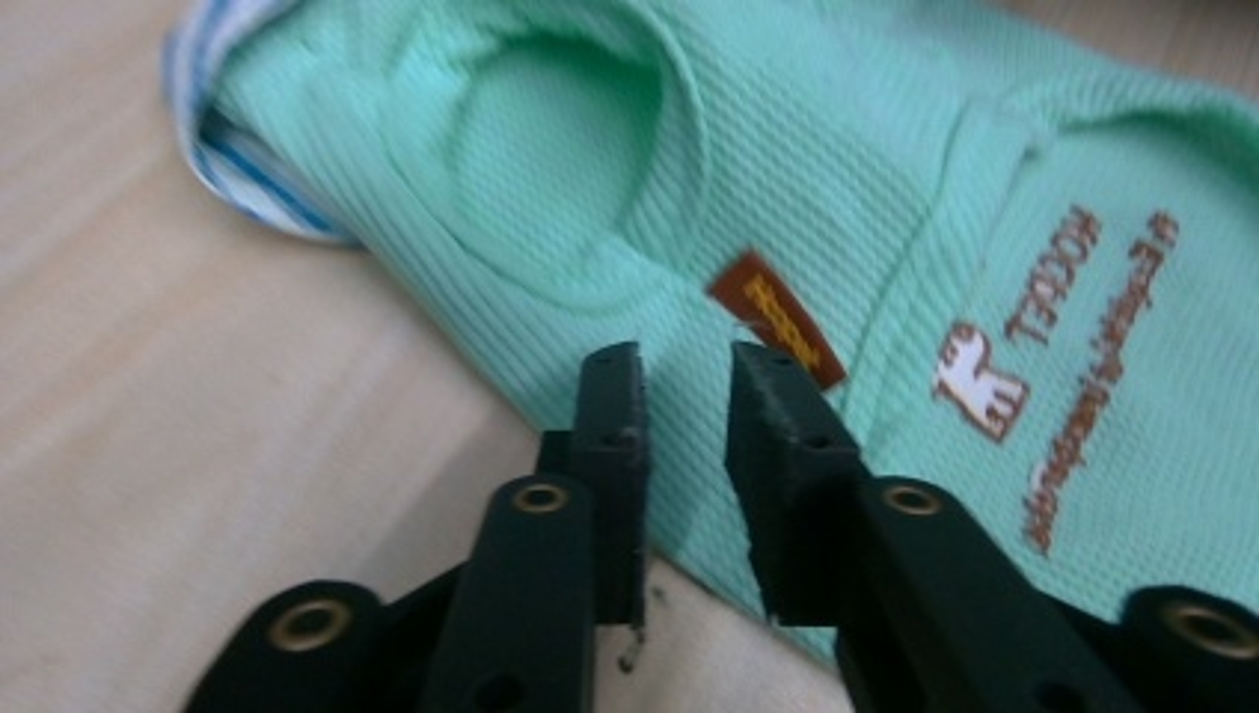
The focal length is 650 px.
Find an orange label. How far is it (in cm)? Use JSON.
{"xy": [749, 289], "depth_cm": 11.4}
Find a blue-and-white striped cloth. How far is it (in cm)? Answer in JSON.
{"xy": [239, 167], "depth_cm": 12.8}
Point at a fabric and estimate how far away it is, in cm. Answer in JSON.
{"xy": [984, 188], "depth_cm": 13.4}
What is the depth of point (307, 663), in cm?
5.2
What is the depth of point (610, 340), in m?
0.11
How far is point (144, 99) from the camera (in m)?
0.14
